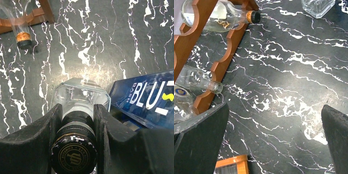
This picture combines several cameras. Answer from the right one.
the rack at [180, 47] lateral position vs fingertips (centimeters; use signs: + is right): -18.0
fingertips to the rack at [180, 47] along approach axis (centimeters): 16.7
